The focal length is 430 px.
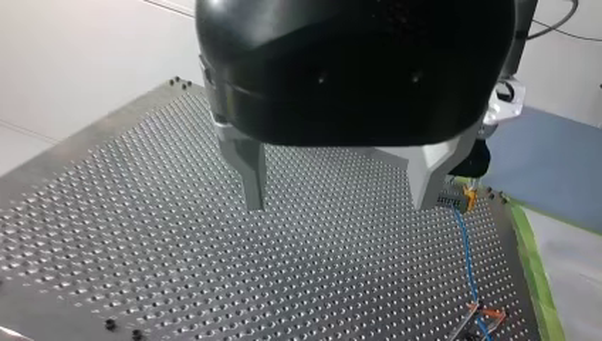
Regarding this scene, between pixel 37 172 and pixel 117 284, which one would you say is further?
pixel 37 172

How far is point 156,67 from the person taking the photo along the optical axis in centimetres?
150.9

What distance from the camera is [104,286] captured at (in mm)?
489

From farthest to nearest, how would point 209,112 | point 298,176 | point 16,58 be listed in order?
1. point 16,58
2. point 209,112
3. point 298,176

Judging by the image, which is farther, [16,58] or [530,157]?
[16,58]

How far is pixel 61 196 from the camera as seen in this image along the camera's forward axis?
588 mm

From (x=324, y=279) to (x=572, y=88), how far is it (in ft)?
3.679

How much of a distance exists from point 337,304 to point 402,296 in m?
0.109

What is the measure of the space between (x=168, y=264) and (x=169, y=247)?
33 millimetres

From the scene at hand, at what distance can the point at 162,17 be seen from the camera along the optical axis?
1415 mm

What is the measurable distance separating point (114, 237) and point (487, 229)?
66.5cm

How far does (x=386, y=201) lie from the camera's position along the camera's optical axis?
82.6 cm

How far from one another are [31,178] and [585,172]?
1.249 metres

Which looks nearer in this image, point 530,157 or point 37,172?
point 37,172

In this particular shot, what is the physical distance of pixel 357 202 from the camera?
790 mm

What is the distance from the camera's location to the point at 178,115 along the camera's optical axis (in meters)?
0.872

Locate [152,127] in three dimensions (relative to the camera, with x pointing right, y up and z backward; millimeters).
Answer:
(-286, 106, -806)

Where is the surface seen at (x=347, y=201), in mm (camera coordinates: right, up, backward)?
(75, -31, -786)

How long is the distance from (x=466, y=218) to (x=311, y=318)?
455 millimetres

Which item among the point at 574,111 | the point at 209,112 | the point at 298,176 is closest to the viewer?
the point at 298,176

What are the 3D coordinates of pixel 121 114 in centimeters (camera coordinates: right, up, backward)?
(-34.6, 13.0, -81.3)

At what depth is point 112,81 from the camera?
158.7 cm

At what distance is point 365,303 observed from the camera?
0.583 metres
